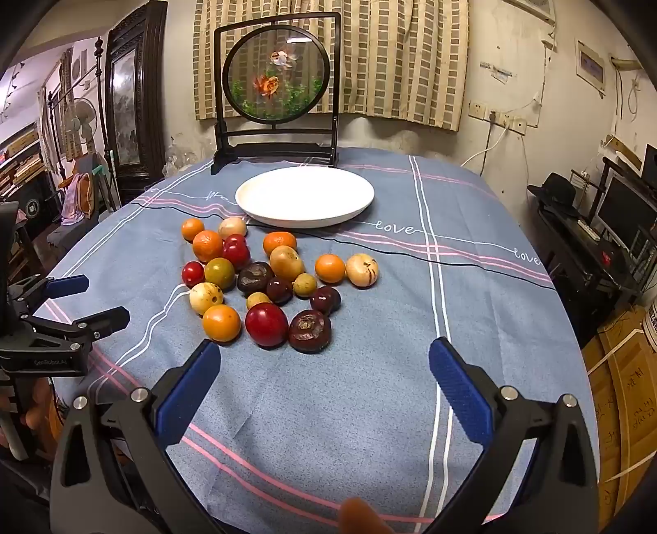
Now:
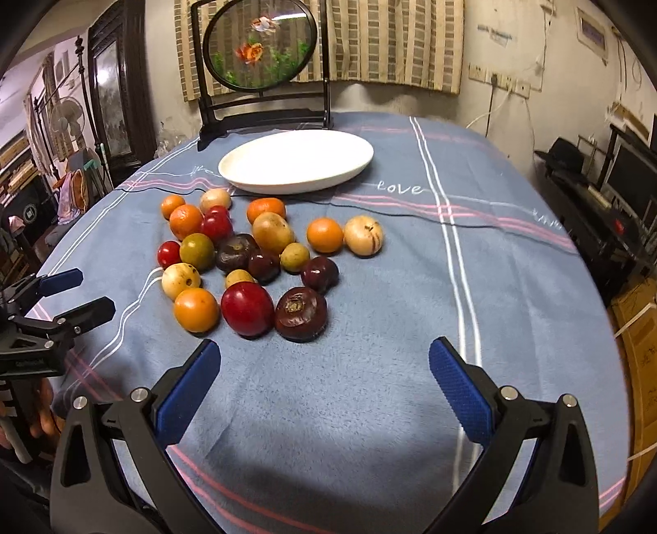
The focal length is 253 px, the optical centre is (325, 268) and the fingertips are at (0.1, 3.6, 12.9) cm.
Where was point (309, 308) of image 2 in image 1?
[317, 327]
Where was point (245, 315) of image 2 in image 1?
[266, 330]
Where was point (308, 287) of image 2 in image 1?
[317, 310]
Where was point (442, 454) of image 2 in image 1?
[421, 445]
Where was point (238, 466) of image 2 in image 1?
[258, 447]
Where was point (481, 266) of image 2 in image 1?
[460, 299]
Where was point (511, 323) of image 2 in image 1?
[483, 347]
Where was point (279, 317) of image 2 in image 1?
[292, 332]
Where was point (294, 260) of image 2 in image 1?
[304, 288]
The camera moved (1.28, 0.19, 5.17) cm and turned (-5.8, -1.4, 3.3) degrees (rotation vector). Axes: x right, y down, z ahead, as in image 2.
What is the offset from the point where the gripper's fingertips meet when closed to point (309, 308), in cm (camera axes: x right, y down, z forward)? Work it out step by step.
Same point in image 1: (317, 327)
Lens distortion: small
With the camera's turn undone = (317, 327) rotated by (5.8, 1.4, -3.3) degrees = (326, 301)
Disparity in x = 326 − 309 = 17 px
Pixels from centre = 326 − 325 = 1 px
Depth = (focal length × move right − pixels from centre × move ahead) ÷ disparity = (253 × 1.28 − 1 × 5.17) ÷ 17 = (323.84 − 5.17) ÷ 17 = 318.67 ÷ 17 = 18.7 cm
Right of the camera = (x − centre x) × depth ÷ focal length = (309 − 325) × 18.7 ÷ 253 = -1.2 cm
Down from the camera = (y − centre y) × depth ÷ focal length = (308 − 268) × 18.7 ÷ 253 = 3.0 cm
Offset = (right, down, depth) − fingertips = (-1.2, 3.0, 18.7) − (0.1, 3.6, 12.9) = (-1.3, -0.6, 5.8) cm
Between the fingers? no
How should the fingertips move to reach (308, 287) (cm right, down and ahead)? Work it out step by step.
Same point in image 1: (317, 310)
Lens distortion: small
With the camera's turn undone = (317, 310) rotated by (5.8, 1.4, -3.3) degrees = (325, 284)
Disparity in x = 325 − 308 = 17 px
Pixels from centre = 325 − 325 = 0 px
Depth = (focal length × move right − pixels from centre × move ahead) ÷ disparity = (253 × 1.28 − 0 × 5.17) ÷ 17 = (323.84 − 0) ÷ 17 = 323.84 ÷ 17 = 19.0 cm
Right of the camera = (x − centre x) × depth ÷ focal length = (308 − 325) × 19.0 ÷ 253 = -1.3 cm
Down from the camera = (y − centre y) × depth ÷ focal length = (287 − 268) × 19.0 ÷ 253 = 1.4 cm
Offset = (right, down, depth) − fingertips = (-1.3, 1.4, 19.0) − (0.1, 3.6, 12.9) = (-1.4, -2.2, 6.1) cm
Between the fingers? no
